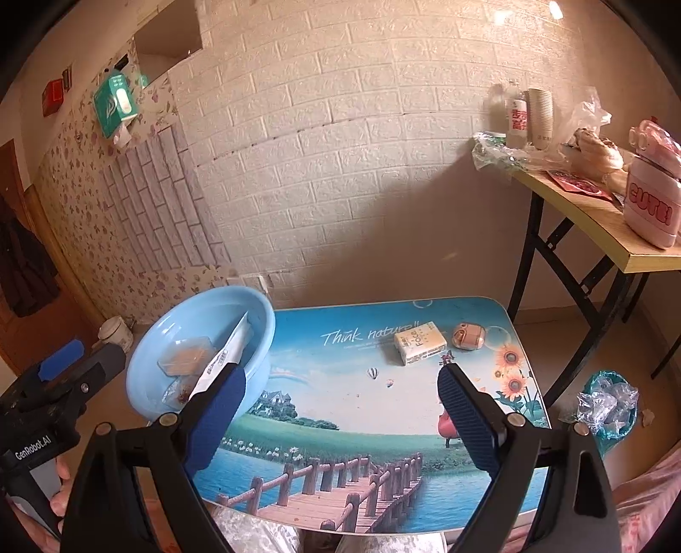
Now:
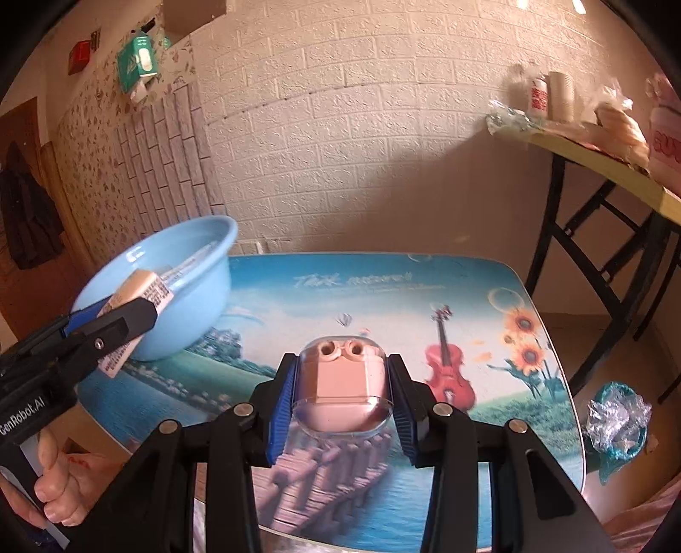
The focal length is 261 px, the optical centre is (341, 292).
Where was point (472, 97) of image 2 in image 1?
[455, 123]
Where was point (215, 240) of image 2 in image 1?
[248, 311]
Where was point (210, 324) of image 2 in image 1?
[262, 389]
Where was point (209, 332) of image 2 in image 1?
[261, 395]
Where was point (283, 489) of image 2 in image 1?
[358, 505]
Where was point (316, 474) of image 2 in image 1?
[377, 491]
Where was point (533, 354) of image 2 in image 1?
[517, 384]
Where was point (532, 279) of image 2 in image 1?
[520, 286]
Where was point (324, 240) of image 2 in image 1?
[324, 270]
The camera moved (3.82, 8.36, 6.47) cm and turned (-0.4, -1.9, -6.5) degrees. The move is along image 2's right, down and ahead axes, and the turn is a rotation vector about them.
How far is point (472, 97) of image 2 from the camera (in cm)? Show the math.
Match in image 1: (455, 123)
Lens distortion: too large to triangulate
Depth ≈ 47.5 cm
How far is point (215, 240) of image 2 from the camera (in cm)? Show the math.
Match in image 1: (248, 311)
Lens distortion: too large to triangulate
Depth ≈ 33.4 cm
